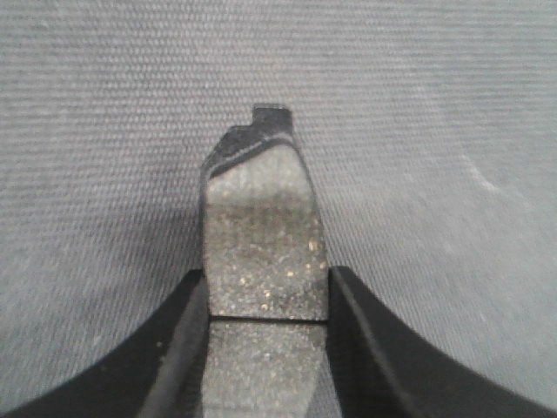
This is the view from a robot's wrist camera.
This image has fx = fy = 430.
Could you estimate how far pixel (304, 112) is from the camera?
Roughly 14.1 centimetres from the viewpoint.
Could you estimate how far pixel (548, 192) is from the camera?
Roughly 16.7 centimetres from the viewpoint.
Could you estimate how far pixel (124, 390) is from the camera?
Roughly 6.5 centimetres from the viewpoint.
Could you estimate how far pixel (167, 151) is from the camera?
Roughly 13.2 centimetres from the viewpoint.
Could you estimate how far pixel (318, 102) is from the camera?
Roughly 14.2 centimetres from the viewpoint.
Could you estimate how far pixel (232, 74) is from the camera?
Roughly 13.5 centimetres from the viewpoint.
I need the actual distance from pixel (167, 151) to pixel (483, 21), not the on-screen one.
Best guess: 11.9 centimetres.
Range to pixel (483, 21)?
Depth: 15.3 centimetres.
